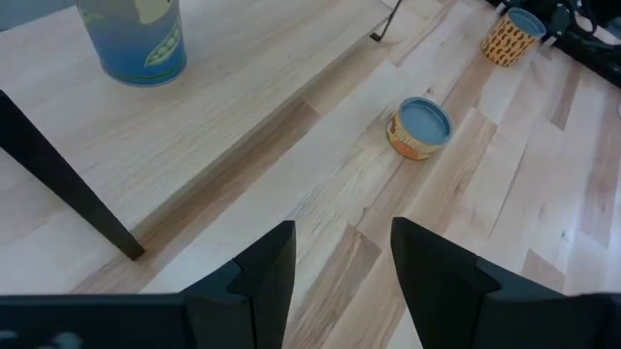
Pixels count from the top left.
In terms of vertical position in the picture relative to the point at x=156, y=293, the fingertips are further up.
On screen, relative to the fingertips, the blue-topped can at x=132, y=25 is higher.
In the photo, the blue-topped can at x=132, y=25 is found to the left of the gripper.
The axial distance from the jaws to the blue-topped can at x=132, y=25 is 0.134 meters.
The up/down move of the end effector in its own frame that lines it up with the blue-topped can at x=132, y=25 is 0.080 meters up.
